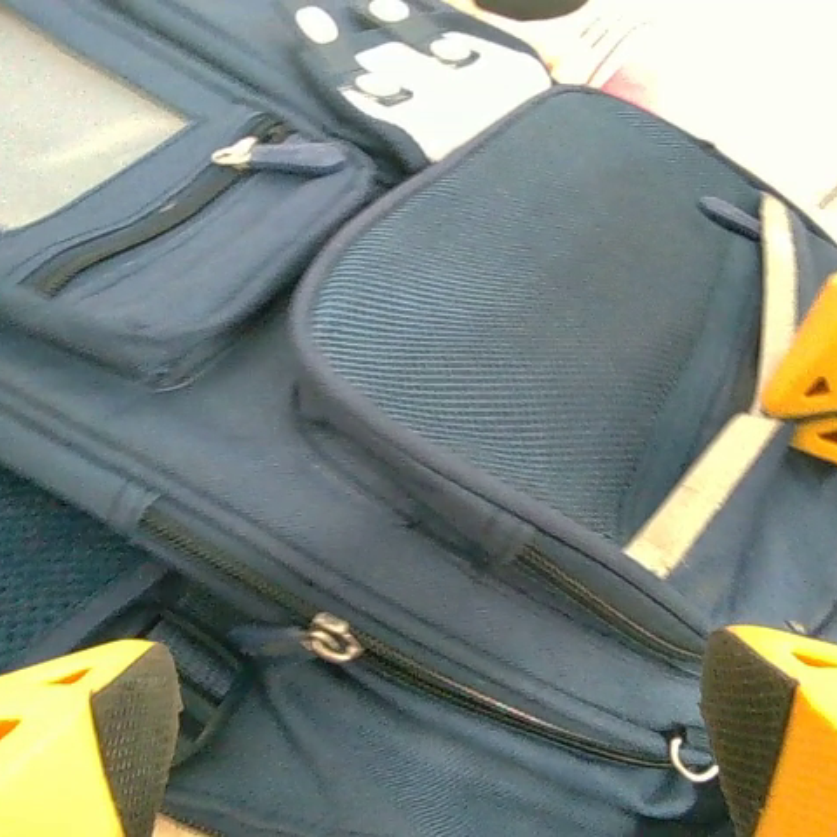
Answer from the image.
**Can you tell me the distance from the gripper's fingers to the bag located at [471, 557]?**
6.3 centimetres

